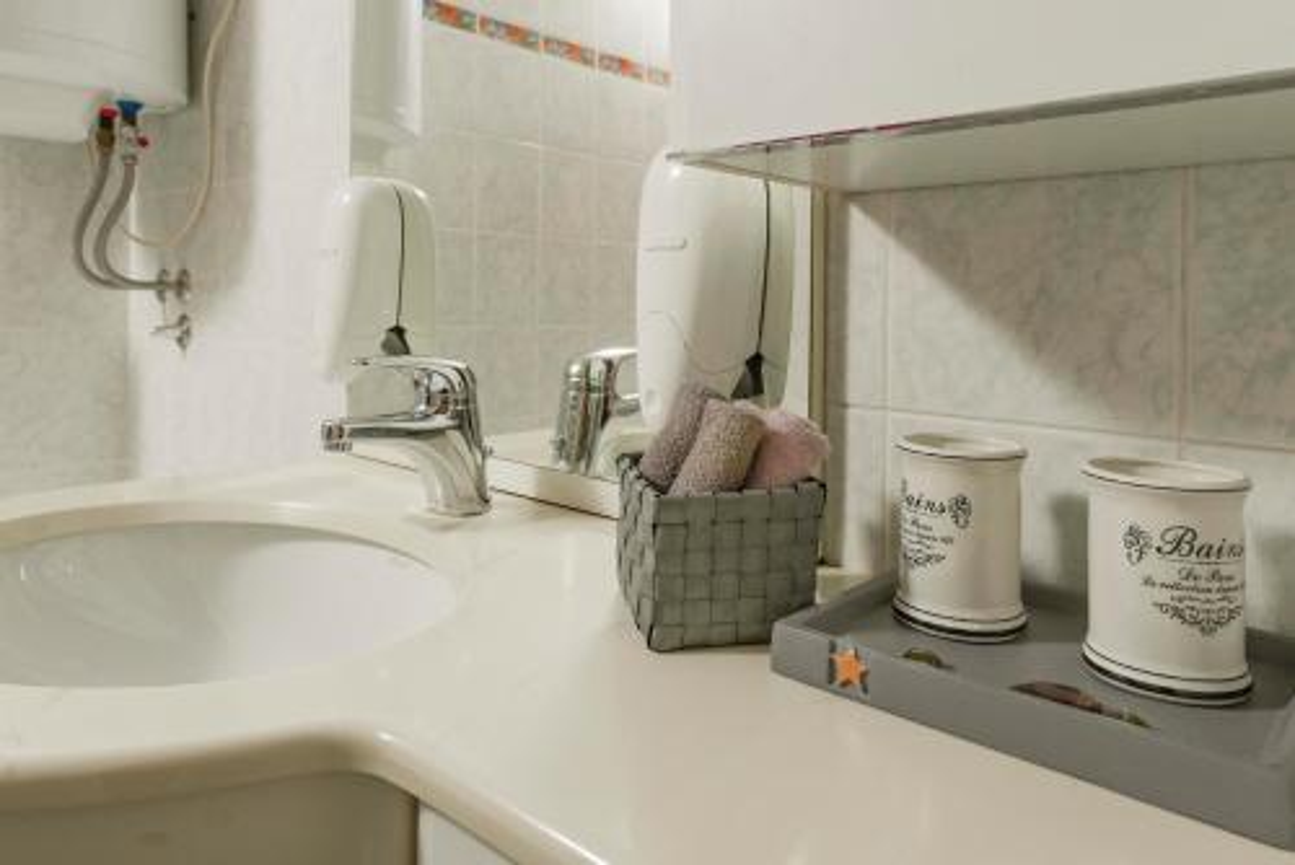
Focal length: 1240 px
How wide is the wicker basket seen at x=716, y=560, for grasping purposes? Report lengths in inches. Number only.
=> 4.5
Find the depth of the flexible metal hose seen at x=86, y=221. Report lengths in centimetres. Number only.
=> 155.0
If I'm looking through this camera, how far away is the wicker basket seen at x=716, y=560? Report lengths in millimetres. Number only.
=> 700
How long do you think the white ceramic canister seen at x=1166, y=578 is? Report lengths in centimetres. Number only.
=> 11.6
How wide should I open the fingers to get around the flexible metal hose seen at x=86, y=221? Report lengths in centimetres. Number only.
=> 1.3
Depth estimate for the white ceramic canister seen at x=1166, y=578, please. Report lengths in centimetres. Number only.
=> 59.5
